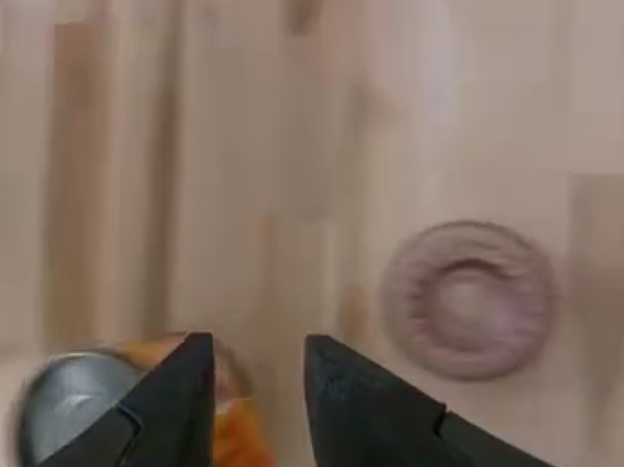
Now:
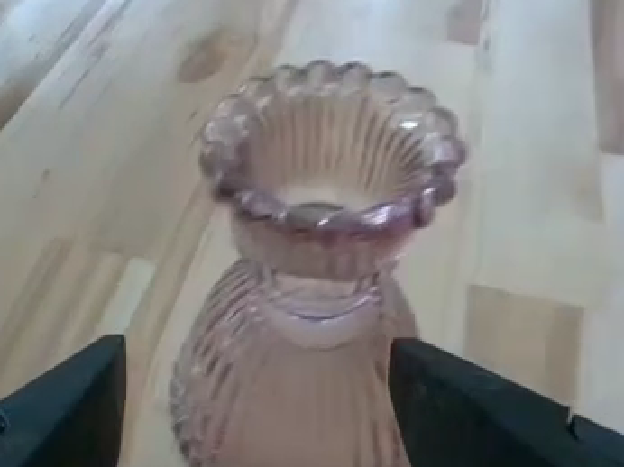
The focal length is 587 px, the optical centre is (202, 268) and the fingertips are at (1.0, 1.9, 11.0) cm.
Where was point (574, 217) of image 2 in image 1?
out of view
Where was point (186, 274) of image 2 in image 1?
[363, 226]
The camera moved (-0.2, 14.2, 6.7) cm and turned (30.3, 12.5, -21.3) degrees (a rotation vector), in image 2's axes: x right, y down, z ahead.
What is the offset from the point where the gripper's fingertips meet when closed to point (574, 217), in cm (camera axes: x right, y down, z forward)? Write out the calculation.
Match in image 1: out of view, so can't triangulate
Depth by eye: about 20.3 cm
Right of the camera = (x - centre x) * depth / focal length = (574 - 202) * 20.3 / 587 = 12.9 cm
Down from the camera = (y - centre y) * depth / focal length = (217 - 268) * 20.3 / 587 = -1.8 cm
Offset = (right, down, depth) - fingertips = (12.9, -1.8, 20.3) - (1.0, 1.9, 11.0) = (11.9, -3.7, 9.3) cm
If I closed now, would that point be between the fingertips? no
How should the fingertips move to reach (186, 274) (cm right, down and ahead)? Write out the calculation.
Match in image 1: (363, 226)
Lens distortion: small
Corrected for the turn = (363, 226) rotated by (-30.3, -12.5, 21.3) degrees = (185, 592)
Parallax in y = 592 - 274 = 318 px
Pixels from centre = 592 - 268 = 324 px
Depth = (focal length * move down - pixels from centre * move ahead) / parallax = (587 * 14.2 - 324 * 6.7) / 318 = (8335.4 - 2170.8) / 318 = 6164.6 / 318 = 19.4 cm
Right of the camera = (x - centre x) * depth / focal length = (186 - 202) * 19.4 / 587 = -0.5 cm
Down from the camera = (y - centre y) * depth / focal length = (274 - 268) * 19.4 / 587 = 0.2 cm
Offset = (right, down, depth) - fingertips = (-0.5, 0.2, 19.4) - (1.0, 1.9, 11.0) = (-1.5, -1.7, 8.4) cm
If I closed now, would that point be between the fingertips? no
